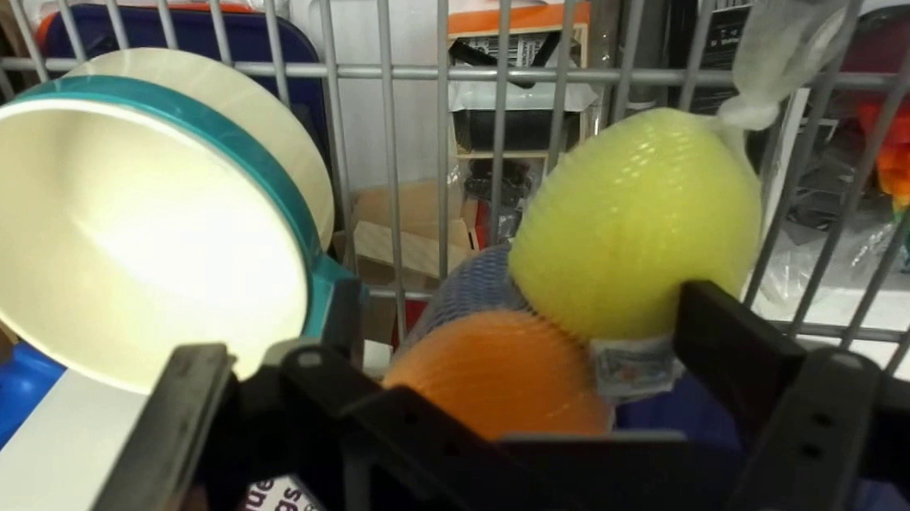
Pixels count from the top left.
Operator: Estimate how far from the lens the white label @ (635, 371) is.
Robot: Around 0.162 metres.
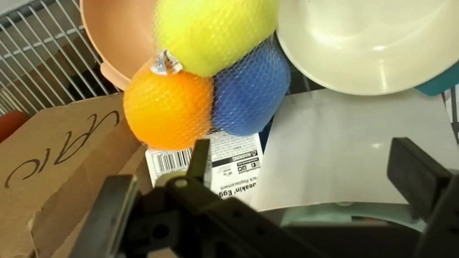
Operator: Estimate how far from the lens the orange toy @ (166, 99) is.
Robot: Around 0.218 metres.
